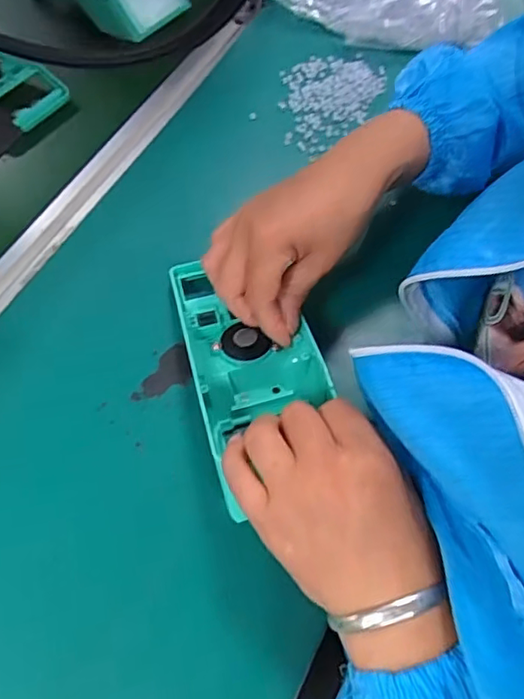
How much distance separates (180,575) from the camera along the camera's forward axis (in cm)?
35.9

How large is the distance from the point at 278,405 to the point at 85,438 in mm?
130

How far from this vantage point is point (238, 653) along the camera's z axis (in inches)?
13.26

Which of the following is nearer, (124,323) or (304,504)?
(304,504)

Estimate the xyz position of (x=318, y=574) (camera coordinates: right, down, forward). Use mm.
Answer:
(27, 108, 283)

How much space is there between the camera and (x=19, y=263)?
1.460 feet

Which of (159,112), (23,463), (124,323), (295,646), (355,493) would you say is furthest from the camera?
(159,112)

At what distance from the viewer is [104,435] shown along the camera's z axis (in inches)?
15.23

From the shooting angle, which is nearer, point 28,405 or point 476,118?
point 476,118

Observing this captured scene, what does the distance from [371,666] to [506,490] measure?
4.19 inches

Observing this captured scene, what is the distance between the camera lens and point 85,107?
1.738ft

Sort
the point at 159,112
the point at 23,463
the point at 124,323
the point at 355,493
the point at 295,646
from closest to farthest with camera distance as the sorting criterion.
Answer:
the point at 355,493
the point at 295,646
the point at 23,463
the point at 124,323
the point at 159,112

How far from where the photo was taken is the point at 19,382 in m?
0.401

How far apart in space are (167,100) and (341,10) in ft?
0.646

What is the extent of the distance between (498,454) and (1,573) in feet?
0.959

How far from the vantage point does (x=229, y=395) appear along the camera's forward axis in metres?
0.385

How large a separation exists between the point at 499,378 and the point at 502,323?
0.081 metres

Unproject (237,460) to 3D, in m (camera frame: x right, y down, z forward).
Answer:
(-0.013, 0.058, 0.307)

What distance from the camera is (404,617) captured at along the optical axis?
27.4cm

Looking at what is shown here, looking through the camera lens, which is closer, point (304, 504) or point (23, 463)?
point (304, 504)

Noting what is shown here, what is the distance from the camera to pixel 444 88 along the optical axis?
1.132ft

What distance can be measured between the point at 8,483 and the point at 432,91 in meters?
0.368

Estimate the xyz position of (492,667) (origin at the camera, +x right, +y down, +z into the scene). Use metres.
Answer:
(0.092, 0.127, 0.237)
